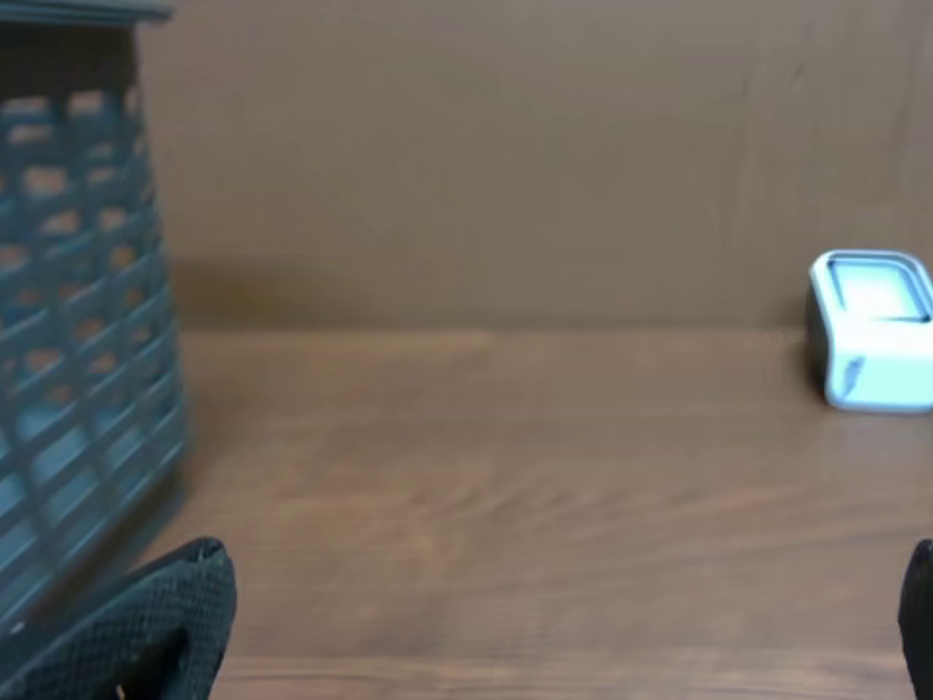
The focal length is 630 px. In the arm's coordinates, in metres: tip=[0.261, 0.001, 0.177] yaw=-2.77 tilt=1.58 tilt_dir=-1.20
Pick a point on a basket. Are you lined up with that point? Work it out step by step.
Basket: at (57, 368)
Spot straight below the gripper: below the image
Offset right in the image ≈ -0.215 m
Offset up in the image ≈ 0.169 m
Image right, in the arm's axes = (cos(yaw), sin(yaw)) = (cos(-2.77), sin(-2.77)) = (-0.932, -0.363)
Image up, in the arm's axes = (-sin(yaw), cos(yaw)) = (0.363, -0.932)
Move = offset right × image right + offset up × image up = -0.215 × (-0.932, -0.363) + 0.169 × (0.363, -0.932) = (0.262, -0.079) m
New position = tip + move = (0.261, 0.001) + (0.262, -0.079) = (0.523, -0.078) m
Distance to move = √(0.262² + (-0.079)²) = 0.274 m
Lined up (within 0.02 m)? 0.274 ≥ 0.02, so no
